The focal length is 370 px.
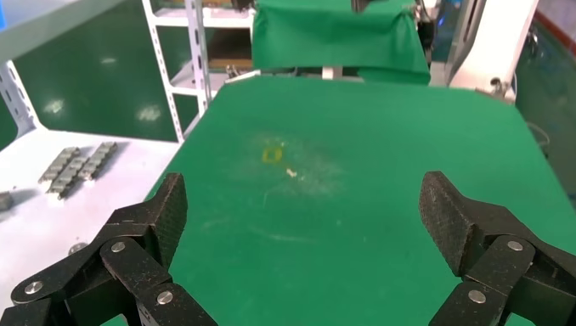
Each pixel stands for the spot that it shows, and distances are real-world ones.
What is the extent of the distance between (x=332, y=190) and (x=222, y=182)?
0.172m

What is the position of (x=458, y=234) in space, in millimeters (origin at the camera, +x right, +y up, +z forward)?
(58, -24, 127)

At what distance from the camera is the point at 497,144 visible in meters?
0.668

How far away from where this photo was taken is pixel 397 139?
0.678m

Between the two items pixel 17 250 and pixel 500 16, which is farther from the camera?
pixel 500 16

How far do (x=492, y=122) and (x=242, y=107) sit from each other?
0.492 m

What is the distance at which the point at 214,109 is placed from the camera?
0.756 meters

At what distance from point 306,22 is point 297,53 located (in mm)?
130

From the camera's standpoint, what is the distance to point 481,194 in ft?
1.859

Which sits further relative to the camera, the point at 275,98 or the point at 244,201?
the point at 275,98

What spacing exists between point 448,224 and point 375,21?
1.354 meters

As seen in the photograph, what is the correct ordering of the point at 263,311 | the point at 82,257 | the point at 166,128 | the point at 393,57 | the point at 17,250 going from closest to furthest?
the point at 82,257 → the point at 263,311 → the point at 17,250 → the point at 393,57 → the point at 166,128

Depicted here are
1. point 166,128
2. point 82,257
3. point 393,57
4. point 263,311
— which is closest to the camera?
point 82,257

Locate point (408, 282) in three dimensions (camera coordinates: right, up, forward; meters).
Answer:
(0.143, -0.142, 0.445)

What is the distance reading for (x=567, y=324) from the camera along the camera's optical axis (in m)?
0.100

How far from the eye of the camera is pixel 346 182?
58.6 centimetres

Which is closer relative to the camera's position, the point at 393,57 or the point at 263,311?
the point at 263,311

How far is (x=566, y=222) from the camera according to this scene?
52.5 centimetres

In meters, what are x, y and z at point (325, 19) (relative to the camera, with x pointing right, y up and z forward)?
(0.140, 0.536, 1.373)

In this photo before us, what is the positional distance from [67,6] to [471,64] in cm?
201.7

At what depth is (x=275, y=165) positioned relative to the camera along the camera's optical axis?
616mm

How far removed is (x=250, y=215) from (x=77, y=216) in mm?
370

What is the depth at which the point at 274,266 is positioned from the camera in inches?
18.14
